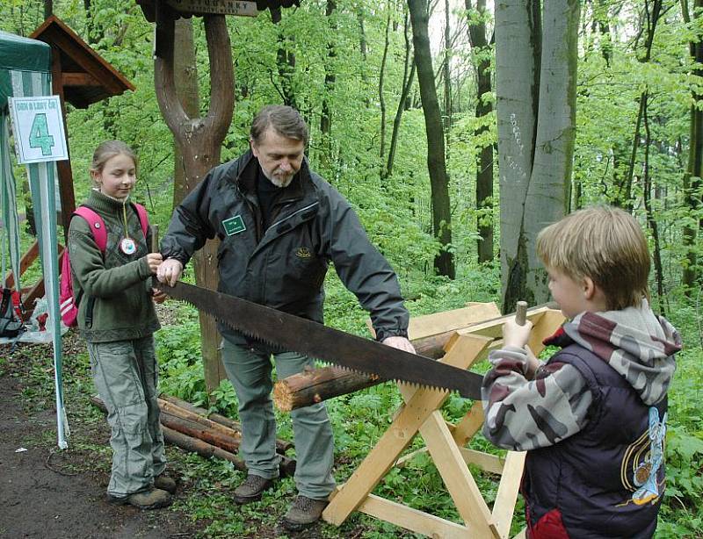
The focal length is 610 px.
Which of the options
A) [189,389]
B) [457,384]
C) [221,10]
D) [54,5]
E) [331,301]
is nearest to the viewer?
[457,384]

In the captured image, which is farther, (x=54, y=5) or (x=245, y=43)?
(x=54, y=5)

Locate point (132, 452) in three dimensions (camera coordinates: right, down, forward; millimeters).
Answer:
(-1479, 1236, 4133)

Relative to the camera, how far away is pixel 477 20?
48.8 feet

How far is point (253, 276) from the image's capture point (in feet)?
12.3

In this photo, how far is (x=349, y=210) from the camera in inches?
143

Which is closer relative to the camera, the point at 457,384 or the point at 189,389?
the point at 457,384

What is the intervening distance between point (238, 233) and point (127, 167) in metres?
0.97

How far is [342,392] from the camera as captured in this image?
132 inches

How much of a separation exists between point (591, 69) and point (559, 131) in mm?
6228

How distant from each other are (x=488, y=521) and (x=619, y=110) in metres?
11.9

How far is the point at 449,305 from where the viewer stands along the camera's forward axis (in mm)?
10820

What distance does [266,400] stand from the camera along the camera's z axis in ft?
13.9

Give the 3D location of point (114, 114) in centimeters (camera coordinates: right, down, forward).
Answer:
(-514, -337, 1330)

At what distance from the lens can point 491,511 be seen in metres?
3.74

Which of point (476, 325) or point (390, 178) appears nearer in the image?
point (476, 325)

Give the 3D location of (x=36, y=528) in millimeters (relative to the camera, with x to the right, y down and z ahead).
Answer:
(-2080, 1715, 4047)

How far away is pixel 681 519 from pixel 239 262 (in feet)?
10.3

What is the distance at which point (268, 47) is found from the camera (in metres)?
13.1

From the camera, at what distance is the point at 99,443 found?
5.38 meters

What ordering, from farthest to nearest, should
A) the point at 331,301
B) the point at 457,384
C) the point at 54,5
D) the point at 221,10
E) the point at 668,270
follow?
1. the point at 54,5
2. the point at 668,270
3. the point at 331,301
4. the point at 221,10
5. the point at 457,384

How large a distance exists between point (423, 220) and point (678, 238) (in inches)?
581

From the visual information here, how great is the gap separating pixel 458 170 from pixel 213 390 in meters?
20.0
